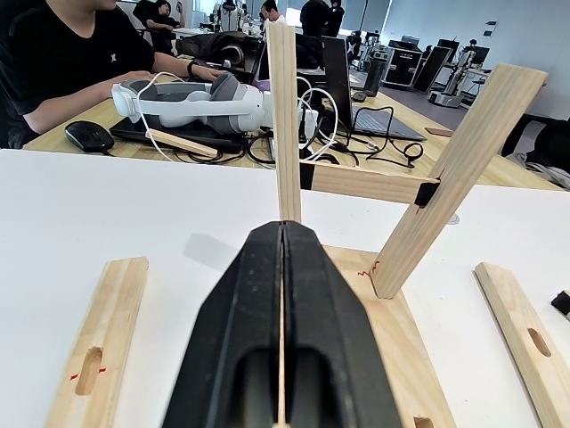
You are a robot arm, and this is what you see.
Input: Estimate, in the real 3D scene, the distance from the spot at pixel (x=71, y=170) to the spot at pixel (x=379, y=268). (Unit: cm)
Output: Just about 46.7 cm.
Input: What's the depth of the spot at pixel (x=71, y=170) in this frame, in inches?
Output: I'd estimate 16.5 in.
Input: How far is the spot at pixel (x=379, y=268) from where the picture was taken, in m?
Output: Looks like 0.273 m.
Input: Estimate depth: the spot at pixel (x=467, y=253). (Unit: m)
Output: The spot at pixel (x=467, y=253) sits about 0.389 m away.
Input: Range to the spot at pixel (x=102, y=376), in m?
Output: The depth is 0.184 m.
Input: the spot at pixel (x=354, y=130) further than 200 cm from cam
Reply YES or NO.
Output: NO
